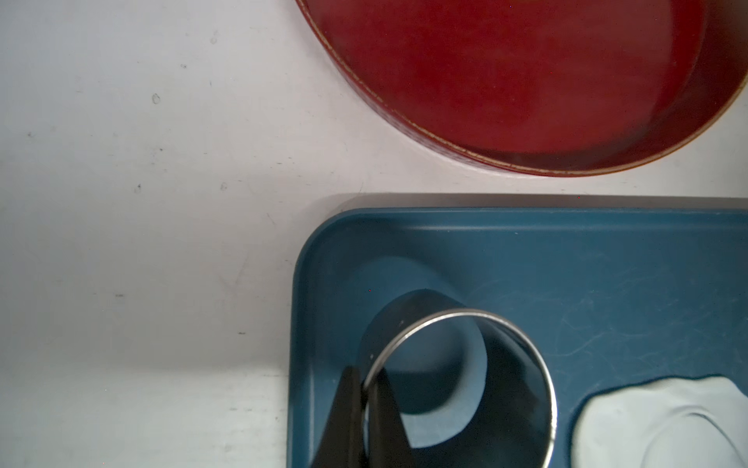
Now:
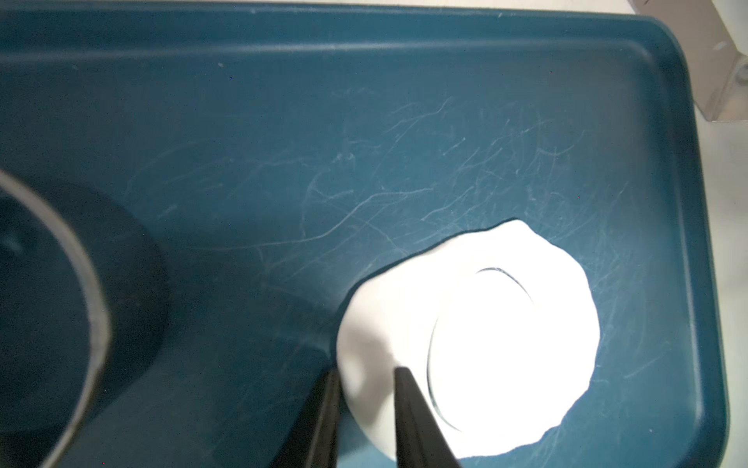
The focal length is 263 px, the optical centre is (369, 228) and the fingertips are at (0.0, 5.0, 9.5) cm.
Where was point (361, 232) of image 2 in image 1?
[593, 358]
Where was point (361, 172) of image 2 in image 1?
[597, 314]
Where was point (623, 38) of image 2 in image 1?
out of view
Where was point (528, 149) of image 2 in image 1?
[734, 317]
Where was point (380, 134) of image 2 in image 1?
[611, 288]
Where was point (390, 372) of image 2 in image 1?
out of view
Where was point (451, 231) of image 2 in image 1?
[662, 373]
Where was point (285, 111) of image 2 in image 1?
[551, 267]
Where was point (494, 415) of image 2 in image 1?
out of view
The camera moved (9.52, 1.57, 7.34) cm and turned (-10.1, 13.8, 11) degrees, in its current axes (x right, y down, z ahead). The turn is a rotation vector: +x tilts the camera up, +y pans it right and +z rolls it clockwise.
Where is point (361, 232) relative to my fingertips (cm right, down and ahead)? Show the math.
Same point in image 1: (593, 358)
Lens distortion: small
Without the rotation = (593, 358) rotated by (10.1, -13.8, -11) degrees = (505, 260)
Parallax in x = 505 - 361 = 144 px
Pixels from centre = 505 - 369 = 136 px
Depth = (focal length * move right - pixels from centre * move ahead) / parallax = (263 * 9.52 - 136 * 7.34) / 144 = (2503.76 - 998.24) / 144 = 1505.52 / 144 = 10.5 cm
Right of the camera = (x - centre x) * depth / focal length = (361 - 369) * 10.5 / 263 = -0.3 cm
Down from the camera = (y - centre y) * depth / focal length = (232 - 228) * 10.5 / 263 = 0.2 cm
From the fingertips = (right, down, depth) - fingertips = (-0.3, 0.2, 10.5) - (0.0, 5.0, 9.5) = (-0.3, -4.8, 1.0) cm
Would closing now pinch that exact spot? no
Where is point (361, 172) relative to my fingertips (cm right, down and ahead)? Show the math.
Same point in image 1: (597, 314)
Lens distortion: small
Without the rotation = (597, 314) rotated by (10.1, -13.8, -11) degrees = (506, 225)
Parallax in x = 506 - 361 = 145 px
Pixels from centre = 506 - 369 = 137 px
Depth = (focal length * move right - pixels from centre * move ahead) / parallax = (263 * 9.52 - 137 * 7.34) / 145 = (2503.76 - 1005.58) / 145 = 1498.18 / 145 = 10.3 cm
Right of the camera ~ -0.3 cm
Down from the camera ~ -2.0 cm
From the fingertips = (right, down, depth) - fingertips = (-0.3, -2.0, 10.3) - (0.0, 5.0, 9.5) = (-0.3, -7.0, 0.8) cm
Would closing now pinch that exact spot? no
